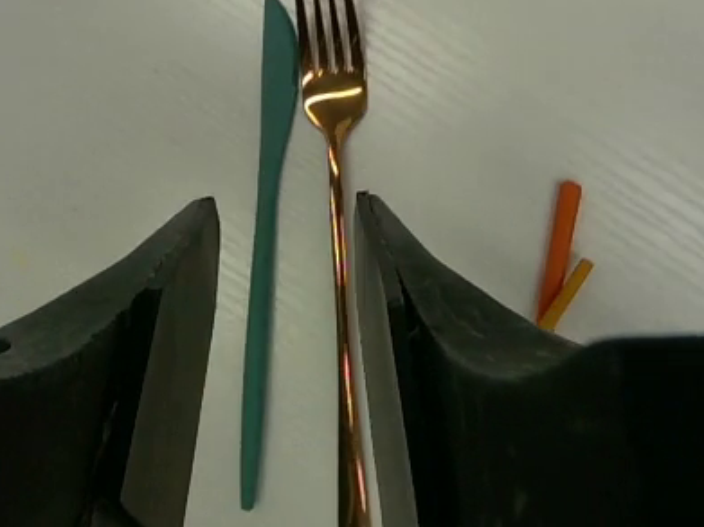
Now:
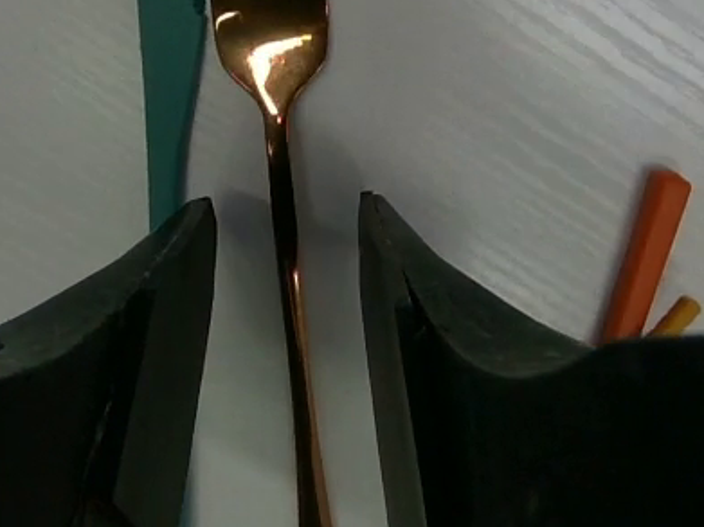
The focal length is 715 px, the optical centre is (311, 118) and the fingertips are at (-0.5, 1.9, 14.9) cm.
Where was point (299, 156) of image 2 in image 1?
[346, 171]
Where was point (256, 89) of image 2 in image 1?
[322, 127]
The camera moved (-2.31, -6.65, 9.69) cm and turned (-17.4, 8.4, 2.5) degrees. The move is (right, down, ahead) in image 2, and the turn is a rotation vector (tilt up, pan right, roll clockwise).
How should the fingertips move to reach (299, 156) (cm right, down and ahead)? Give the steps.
In image 1: (346, 171)
Lens distortion: small
With the camera's turn undone = (346, 171) rotated by (17.4, -8.4, -2.5) degrees = (237, -49)
Shift in y = -49 - 156 = -205 px
Pixels from centre = -49 - 118 = -167 px
Depth = (focal length · move down - pixels from centre · move ahead) / shift = (715 · (-6.65) - (-167) · 9.69) / (-205) = (-4754.75 - (-1618.23)) / (-205) = -3136.52 / (-205) = 15.3 cm
Right of the camera = (x - centre x) · depth / focal length = (299 - 311) · 15.3 / 715 = -0.3 cm
Down from the camera = (y - centre y) · depth / focal length = (156 - 118) · 15.3 / 715 = 0.8 cm
Offset = (right, down, depth) - fingertips = (-0.3, 0.8, 15.3) - (-0.5, 1.9, 14.9) = (0.2, -1.1, 0.4) cm
Would the fingertips close on that exact spot? maybe
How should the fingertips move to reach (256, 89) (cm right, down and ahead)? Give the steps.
In image 1: (322, 127)
Lens distortion: small
With the camera's turn undone = (322, 127) rotated by (17.4, -8.4, -2.5) degrees = (209, -96)
Shift in y = -96 - 89 = -185 px
Pixels from centre = -96 - 118 = -214 px
Depth = (focal length · move down - pixels from centre · move ahead) / shift = (715 · (-6.65) - (-214) · 9.69) / (-185) = (-4754.75 - (-2073.66)) / (-185) = -2681.09 / (-185) = 14.5 cm
Right of the camera = (x - centre x) · depth / focal length = (256 - 311) · 14.5 / 715 = -1.1 cm
Down from the camera = (y - centre y) · depth / focal length = (89 - 118) · 14.5 / 715 = -0.6 cm
Offset = (right, down, depth) - fingertips = (-1.1, -0.6, 14.5) - (-0.5, 1.9, 14.9) = (-0.6, -2.5, -0.4) cm
Would the fingertips close on that exact spot? no
